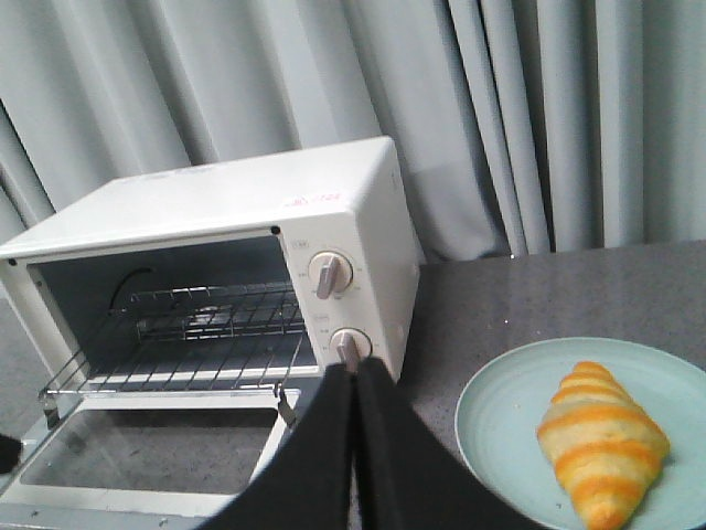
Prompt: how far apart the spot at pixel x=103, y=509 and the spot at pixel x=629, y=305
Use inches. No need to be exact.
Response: roughly 20 inches

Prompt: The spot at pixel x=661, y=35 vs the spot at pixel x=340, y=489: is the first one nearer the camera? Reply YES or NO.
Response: NO

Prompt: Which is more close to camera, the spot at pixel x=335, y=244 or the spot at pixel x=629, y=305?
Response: the spot at pixel x=335, y=244

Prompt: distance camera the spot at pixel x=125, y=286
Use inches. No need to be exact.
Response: roughly 25 inches

